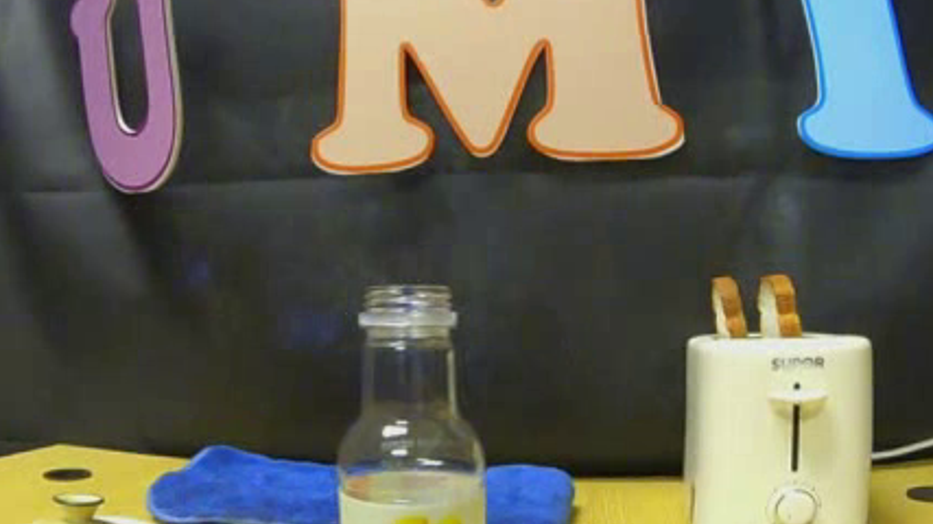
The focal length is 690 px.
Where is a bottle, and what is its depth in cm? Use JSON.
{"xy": [414, 463], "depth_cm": 28.5}
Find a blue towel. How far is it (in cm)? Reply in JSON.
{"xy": [258, 496], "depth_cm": 54.0}
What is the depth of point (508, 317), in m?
0.732
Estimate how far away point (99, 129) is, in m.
0.778
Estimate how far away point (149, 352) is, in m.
0.821
